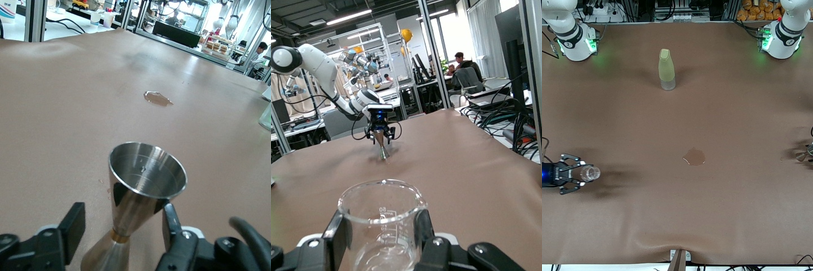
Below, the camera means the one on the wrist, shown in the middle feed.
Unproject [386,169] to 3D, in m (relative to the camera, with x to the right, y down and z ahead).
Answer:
(-0.074, 0.125, 0.867)

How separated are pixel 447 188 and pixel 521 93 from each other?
0.56 m

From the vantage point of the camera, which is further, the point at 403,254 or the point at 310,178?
the point at 310,178

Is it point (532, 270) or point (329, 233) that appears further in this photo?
point (532, 270)

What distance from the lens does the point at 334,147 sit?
143.2cm

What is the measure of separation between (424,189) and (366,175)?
27.8cm

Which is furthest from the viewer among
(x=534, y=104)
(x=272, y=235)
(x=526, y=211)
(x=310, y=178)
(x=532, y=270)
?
(x=310, y=178)

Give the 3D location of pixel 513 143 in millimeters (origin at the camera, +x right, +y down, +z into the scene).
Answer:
(337, 25, 755)

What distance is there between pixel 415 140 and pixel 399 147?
0.08 m

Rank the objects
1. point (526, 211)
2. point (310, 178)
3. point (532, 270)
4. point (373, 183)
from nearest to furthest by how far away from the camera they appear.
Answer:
point (373, 183) → point (532, 270) → point (526, 211) → point (310, 178)

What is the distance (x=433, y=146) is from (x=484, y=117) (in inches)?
12.77

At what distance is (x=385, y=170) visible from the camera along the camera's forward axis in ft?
2.83

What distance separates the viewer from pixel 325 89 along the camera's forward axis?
3.299 feet

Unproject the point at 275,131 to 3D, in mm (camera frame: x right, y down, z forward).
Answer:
(-894, -29, 1578)

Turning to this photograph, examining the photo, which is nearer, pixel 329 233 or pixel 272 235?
pixel 329 233

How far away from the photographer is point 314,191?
0.85 metres

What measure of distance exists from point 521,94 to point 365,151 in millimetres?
729

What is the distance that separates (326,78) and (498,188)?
2.601 ft

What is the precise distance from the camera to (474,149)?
0.83m

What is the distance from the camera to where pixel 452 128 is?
112.4 cm

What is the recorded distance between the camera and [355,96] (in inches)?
40.72

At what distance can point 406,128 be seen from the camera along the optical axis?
1.38 m

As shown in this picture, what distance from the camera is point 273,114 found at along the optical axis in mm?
1543
